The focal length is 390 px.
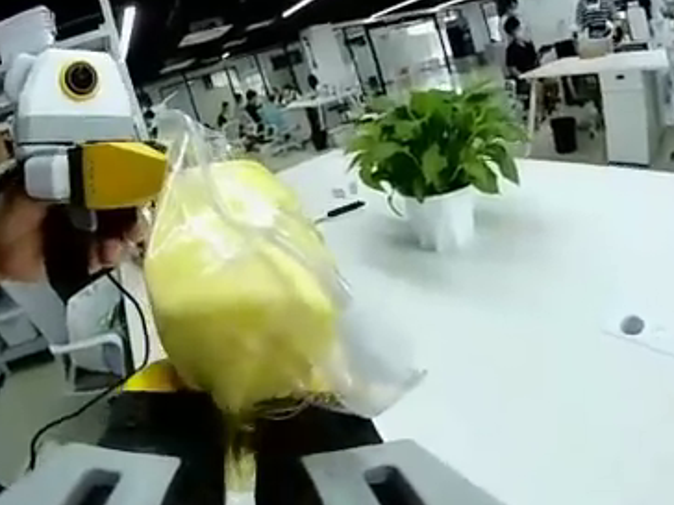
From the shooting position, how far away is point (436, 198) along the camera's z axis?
72.5 centimetres

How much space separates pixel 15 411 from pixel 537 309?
2.466 meters

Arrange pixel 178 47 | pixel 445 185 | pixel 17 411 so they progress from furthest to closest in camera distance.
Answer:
1. pixel 178 47
2. pixel 17 411
3. pixel 445 185

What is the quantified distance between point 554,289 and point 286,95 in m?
5.767

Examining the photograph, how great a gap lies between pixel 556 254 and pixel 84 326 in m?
1.360

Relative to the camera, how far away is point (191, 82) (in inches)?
202.27

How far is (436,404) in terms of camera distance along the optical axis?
463 millimetres

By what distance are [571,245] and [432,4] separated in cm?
619.7

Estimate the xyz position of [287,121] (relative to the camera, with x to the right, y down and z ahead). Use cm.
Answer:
(-72.5, -202.4, 575.5)

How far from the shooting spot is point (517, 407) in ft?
1.356

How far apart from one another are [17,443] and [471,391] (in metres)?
2.103

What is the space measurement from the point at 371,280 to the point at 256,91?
5.511 meters

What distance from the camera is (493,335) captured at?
1.771ft

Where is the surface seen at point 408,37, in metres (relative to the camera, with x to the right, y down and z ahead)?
(1.231, -3.128, 5.213)

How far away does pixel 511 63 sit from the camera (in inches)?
147.77

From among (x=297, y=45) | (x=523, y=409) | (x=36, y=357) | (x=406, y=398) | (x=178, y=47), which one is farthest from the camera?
(x=297, y=45)

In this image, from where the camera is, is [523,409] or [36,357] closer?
[523,409]

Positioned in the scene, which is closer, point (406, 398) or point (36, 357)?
point (406, 398)

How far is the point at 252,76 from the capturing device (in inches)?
214.37

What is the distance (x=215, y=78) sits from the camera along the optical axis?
5.256 m

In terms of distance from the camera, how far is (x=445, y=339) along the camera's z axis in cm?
56.7

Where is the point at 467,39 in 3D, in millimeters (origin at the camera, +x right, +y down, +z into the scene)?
(2218, -3118, 5214)

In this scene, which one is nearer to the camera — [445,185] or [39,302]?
[445,185]
